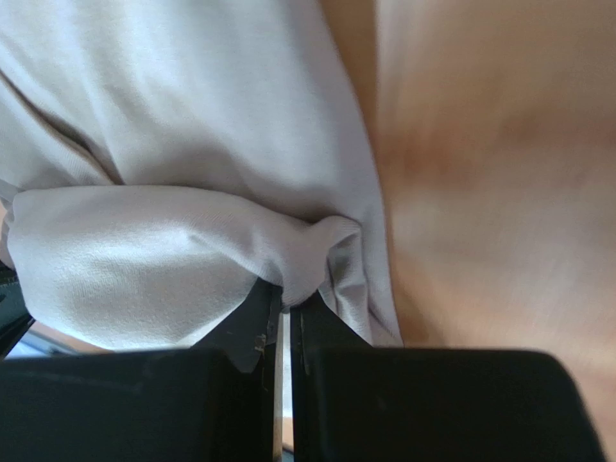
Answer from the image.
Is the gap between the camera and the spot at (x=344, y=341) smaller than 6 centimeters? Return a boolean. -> False
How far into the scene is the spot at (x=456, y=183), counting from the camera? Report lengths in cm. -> Roughly 10.9 centimeters
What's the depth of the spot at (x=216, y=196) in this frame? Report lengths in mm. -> Roughly 130 millimeters
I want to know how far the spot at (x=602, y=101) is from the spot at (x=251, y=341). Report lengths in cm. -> Roughly 8.3 centimeters
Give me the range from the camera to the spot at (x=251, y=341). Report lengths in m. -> Roughly 0.084 meters
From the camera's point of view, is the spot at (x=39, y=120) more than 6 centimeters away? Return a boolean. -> True
